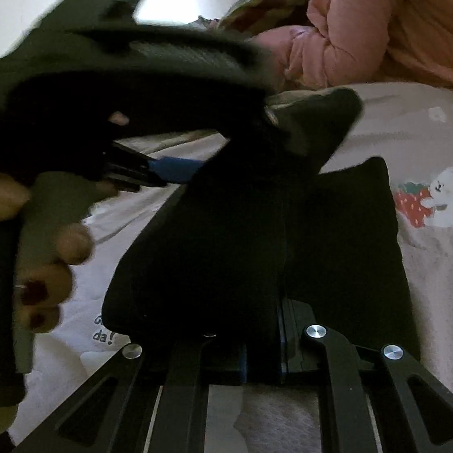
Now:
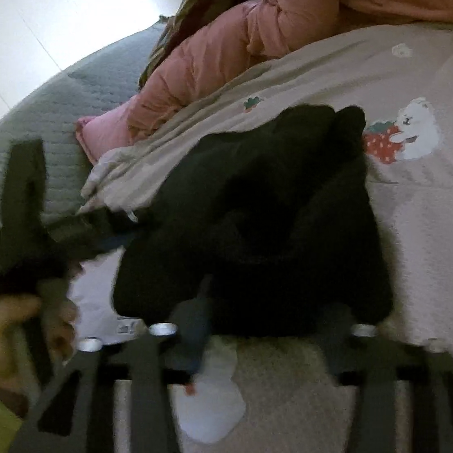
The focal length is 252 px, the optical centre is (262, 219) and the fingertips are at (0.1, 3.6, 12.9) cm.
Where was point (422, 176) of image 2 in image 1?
[449, 247]
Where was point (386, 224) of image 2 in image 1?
[414, 289]
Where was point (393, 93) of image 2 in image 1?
[423, 156]
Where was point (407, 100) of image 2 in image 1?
[441, 167]
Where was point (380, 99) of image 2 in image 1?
[410, 158]
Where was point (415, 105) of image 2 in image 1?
[448, 173]
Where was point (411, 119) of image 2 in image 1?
[442, 186]
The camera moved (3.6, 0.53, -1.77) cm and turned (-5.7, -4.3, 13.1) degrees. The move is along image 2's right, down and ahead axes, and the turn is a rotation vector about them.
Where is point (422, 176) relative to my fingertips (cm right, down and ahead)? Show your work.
Same point in image 1: (449, 247)
Lens distortion: too large to triangulate
Estimated depth ≈ 16.5 cm
Right of the camera ≈ 12.4 cm
Down from the camera ≈ -3.3 cm
From the fingertips = (right, down, depth) − fingertips = (12.4, -3.3, 16.5) − (0.1, 3.6, 12.9) = (12.3, -6.9, 3.6) cm
Between the fingers? no
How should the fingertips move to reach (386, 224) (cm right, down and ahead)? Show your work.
Same point in image 1: (414, 289)
Lens distortion: too large to triangulate
Estimated depth ≈ 15.7 cm
Right of the camera ≈ 8.4 cm
Down from the camera ≈ 0.3 cm
From the fingertips = (right, down, depth) − fingertips = (8.4, 0.3, 15.7) − (0.1, 3.6, 12.9) = (8.3, -3.3, 2.8) cm
Between the fingers? no
